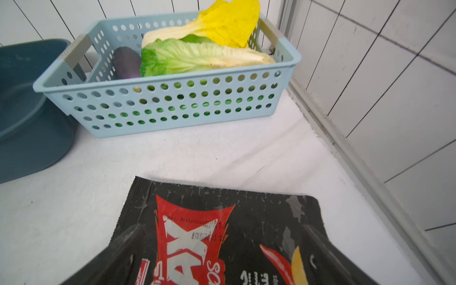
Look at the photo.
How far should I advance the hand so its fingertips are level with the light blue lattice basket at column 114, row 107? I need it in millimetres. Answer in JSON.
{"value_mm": 128}
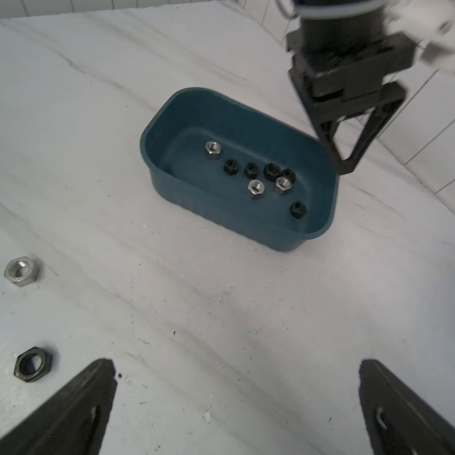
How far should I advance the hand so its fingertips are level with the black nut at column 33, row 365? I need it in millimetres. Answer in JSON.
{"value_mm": 88}
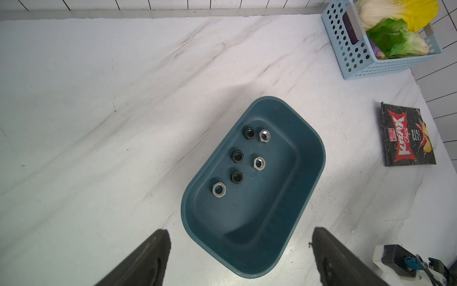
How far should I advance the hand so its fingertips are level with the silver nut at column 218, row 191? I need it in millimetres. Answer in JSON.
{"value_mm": 154}
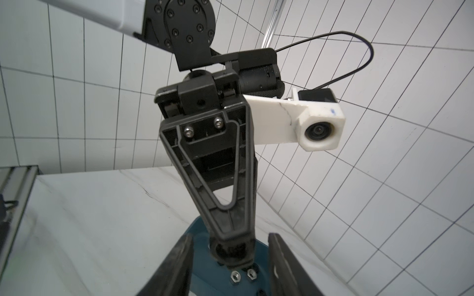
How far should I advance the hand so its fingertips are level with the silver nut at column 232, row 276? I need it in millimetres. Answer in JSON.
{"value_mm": 168}
